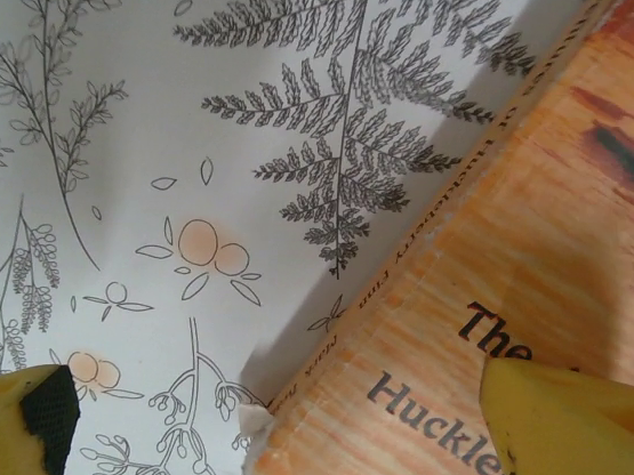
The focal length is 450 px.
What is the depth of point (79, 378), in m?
0.137
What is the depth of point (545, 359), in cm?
9.0
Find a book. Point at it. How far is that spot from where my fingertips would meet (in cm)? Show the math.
Where the fingertips would meet: at (277, 383), depth: about 9.3 cm
Book: at (497, 282), depth: about 8.8 cm
Forward = object depth - fingertip depth = 8.8 - 9.3 = -0.5 cm
Right of the fingertips: about 4.4 cm
Down from the fingertips: about -2.2 cm
Total distance = sqrt(forward^2 + right^2 + down^2) = sqrt((-0.5)^2 + 4.4^2 + (-2.2)^2) = 4.9 cm
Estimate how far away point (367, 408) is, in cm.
9.9
